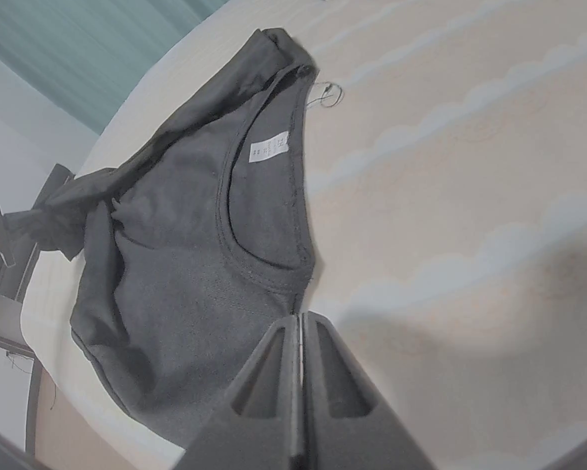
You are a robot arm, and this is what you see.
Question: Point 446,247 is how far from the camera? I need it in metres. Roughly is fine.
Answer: The camera is 0.10 m from point 446,247.

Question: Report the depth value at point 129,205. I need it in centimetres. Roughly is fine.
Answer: The camera is 27 cm from point 129,205.

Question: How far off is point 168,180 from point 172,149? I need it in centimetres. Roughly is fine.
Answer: Just about 5 cm.

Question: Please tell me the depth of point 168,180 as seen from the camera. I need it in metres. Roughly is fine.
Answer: The camera is 0.26 m from point 168,180.

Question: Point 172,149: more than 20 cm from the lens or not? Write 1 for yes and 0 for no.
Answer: 1

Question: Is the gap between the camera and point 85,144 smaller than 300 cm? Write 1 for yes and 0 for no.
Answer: 1

